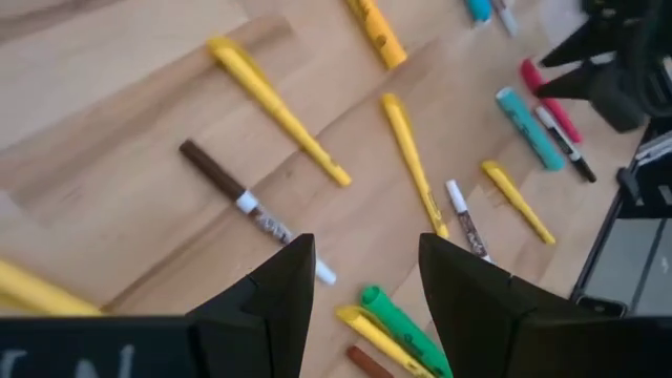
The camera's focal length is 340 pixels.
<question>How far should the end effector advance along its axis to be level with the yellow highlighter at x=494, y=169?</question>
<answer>234 millimetres.</answer>
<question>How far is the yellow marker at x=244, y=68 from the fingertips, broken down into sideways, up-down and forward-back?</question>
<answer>74 millimetres to the left, 56 millimetres up, 143 millimetres forward.</answer>
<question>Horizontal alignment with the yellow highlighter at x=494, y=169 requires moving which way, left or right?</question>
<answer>Right.</answer>
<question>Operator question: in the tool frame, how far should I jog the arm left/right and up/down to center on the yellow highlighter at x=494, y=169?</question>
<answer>146 millimetres to the right, 40 millimetres down.</answer>
